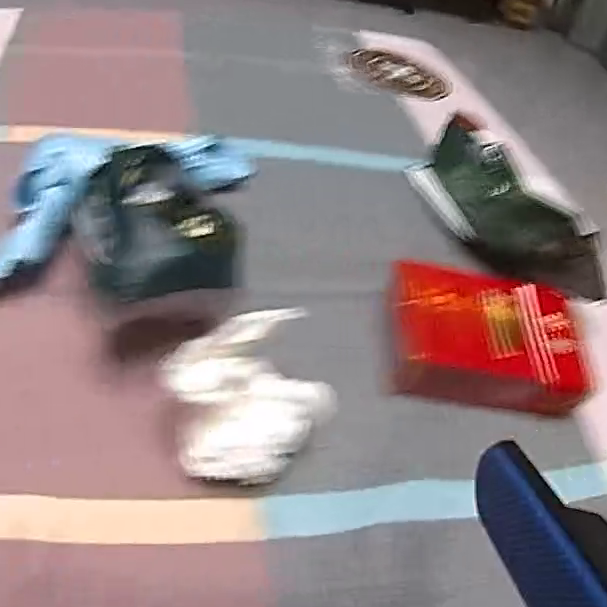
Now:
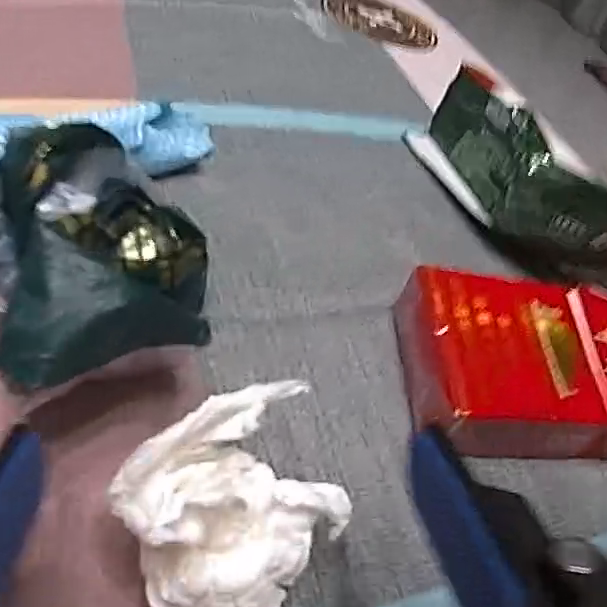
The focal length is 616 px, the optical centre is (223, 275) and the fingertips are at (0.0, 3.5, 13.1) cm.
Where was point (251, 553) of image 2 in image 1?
[257, 426]
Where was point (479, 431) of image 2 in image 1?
[435, 379]
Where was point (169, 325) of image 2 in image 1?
[213, 272]
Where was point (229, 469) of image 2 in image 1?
[245, 365]
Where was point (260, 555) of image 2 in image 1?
[265, 428]
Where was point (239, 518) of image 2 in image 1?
[250, 401]
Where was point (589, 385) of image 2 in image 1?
[527, 352]
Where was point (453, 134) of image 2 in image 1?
[448, 168]
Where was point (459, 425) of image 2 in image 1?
[419, 372]
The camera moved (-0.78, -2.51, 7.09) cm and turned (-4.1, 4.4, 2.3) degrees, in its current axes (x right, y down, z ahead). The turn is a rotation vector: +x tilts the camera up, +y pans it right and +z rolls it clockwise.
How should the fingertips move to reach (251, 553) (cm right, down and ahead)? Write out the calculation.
In image 1: (257, 426)
Lens distortion: too large to triangulate
Depth by eye ≈ 11.8 cm
Right of the camera ≈ 0.6 cm
Down from the camera ≈ 5.8 cm
From the fingertips = (right, down, depth) − fingertips = (0.6, 5.8, 11.8) − (0.0, 3.5, 13.1) = (0.6, 2.3, -1.3) cm
Between the fingers? no
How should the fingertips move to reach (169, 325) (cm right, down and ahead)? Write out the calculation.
In image 1: (213, 272)
Lens distortion: small
Corrected for the turn = (213, 272) rotated by (4.1, -4.4, -2.3) degrees = (164, 229)
Shift in y = 229 − 325 = -96 px
Pixels from centre = 229 − 275 = -46 px
Depth = (focal length × move down − pixels from centre × move ahead) / shift = (616 × (-2.51) − (-46) × 7.09) / (-96) = (-1546.16 − (-326.14)) / (-96) = -1220.02 / (-96) = 12.7 cm
Right of the camera = (x − centre x) × depth / focal length = (169 − 223) × 12.7 / 616 = -1.1 cm
Down from the camera = (y − centre y) × depth / focal length = (325 − 275) × 12.7 / 616 = 1.0 cm
From the fingertips = (right, down, depth) − fingertips = (-1.1, 1.0, 12.7) − (0.0, 3.5, 13.1) = (-1.1, -2.5, -0.4) cm
Between the fingers? no
